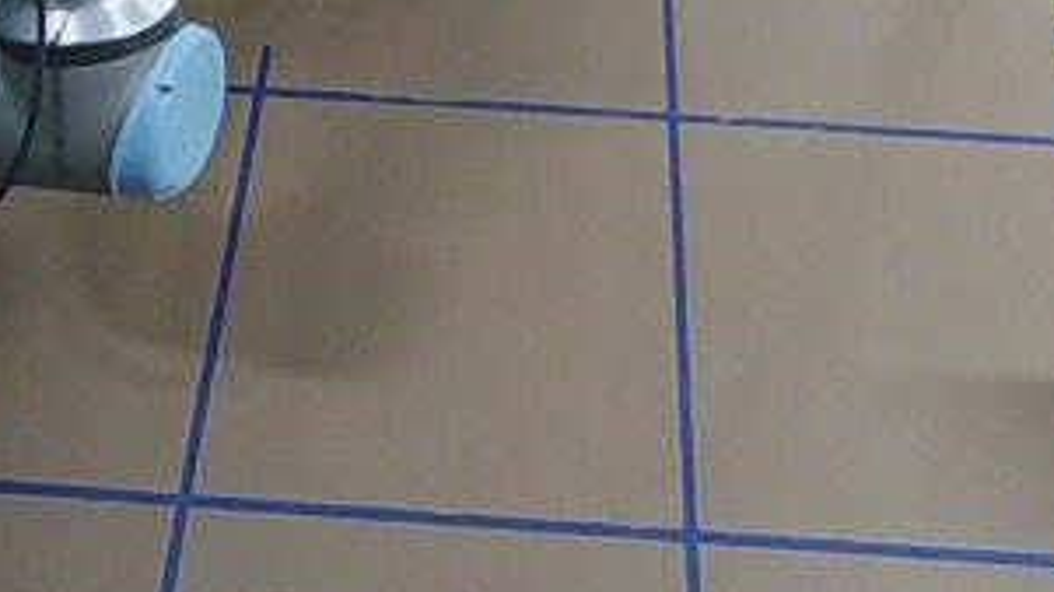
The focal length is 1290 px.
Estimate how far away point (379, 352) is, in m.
1.094
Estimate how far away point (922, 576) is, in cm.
98.8
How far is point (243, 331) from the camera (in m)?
1.107
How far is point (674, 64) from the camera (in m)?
1.269
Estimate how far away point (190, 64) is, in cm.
81.3
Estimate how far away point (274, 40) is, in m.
1.289
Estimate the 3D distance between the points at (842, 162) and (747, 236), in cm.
13.1
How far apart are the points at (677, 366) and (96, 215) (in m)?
0.530
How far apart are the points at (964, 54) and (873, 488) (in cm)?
47.2
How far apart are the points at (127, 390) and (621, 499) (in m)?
0.413
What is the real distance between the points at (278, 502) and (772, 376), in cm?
42.1
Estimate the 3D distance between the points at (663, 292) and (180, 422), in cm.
42.5
